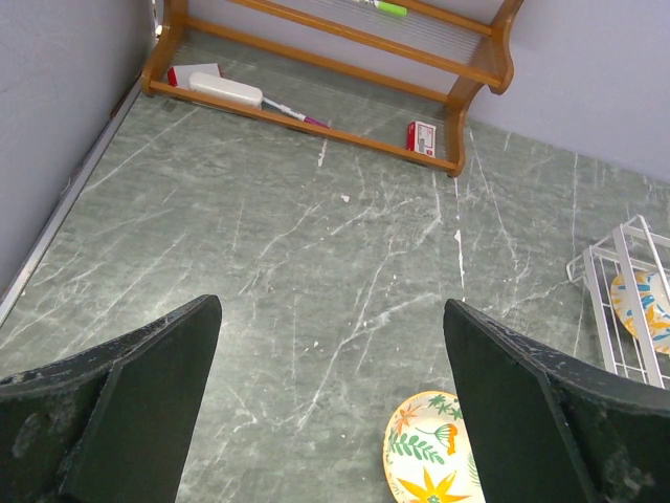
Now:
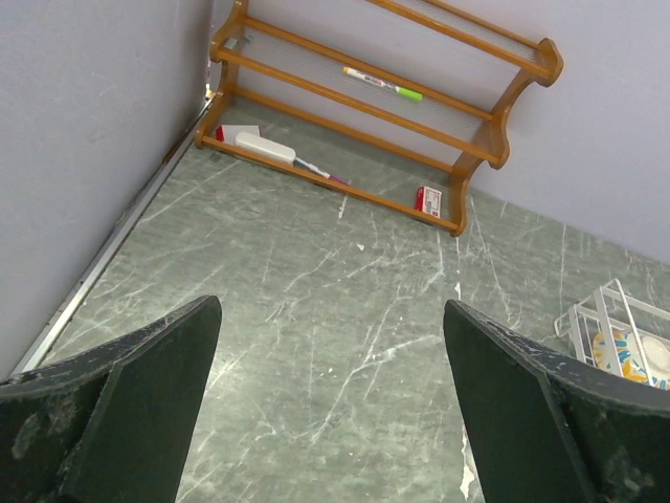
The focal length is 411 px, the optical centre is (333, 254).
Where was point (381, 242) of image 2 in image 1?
[369, 191]
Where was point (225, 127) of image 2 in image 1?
[177, 68]
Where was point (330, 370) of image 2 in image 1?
[315, 344]
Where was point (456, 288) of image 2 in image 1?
[456, 237]
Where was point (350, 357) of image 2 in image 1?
[338, 327]
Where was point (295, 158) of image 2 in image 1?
[263, 100]
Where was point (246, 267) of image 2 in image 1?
[213, 234]
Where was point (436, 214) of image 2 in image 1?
[430, 153]
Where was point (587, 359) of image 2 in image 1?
[605, 308]
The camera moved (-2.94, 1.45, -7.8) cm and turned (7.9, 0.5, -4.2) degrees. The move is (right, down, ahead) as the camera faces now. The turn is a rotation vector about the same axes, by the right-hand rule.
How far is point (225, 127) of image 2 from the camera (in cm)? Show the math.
In image 1: (177, 68)
Lens distortion: small
Corrected for the turn = (177, 68) rotated by (-7.9, -0.5, 4.2) degrees = (192, 122)
Shift in x = 192 − 225 = -33 px
Pixels from centre = 192 − 333 = -141 px
Depth = (focal length × move right − pixels from centre × move ahead) ÷ shift = (411 × (-2.94) − (-141) × (-7.8)) ÷ (-33) = (-1208.34 − 1099.8) ÷ (-33) = -2308.14 ÷ (-33) = 69.9 cm
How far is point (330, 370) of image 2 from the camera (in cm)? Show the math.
In image 1: (315, 344)
Lens distortion: small
Corrected for the turn = (315, 344) rotated by (-7.9, -0.5, 4.2) degrees = (302, 404)
Shift in y = 404 − 370 = 34 px
Pixels from centre = 404 − 254 = 150 px
Depth = (focal length × move down − pixels from centre × move ahead) ÷ shift = (411 × 1.45 − 150 × (-7.8)) ÷ 34 = (595.95 − (-1170)) ÷ 34 = 1765.95 ÷ 34 = 51.9 cm
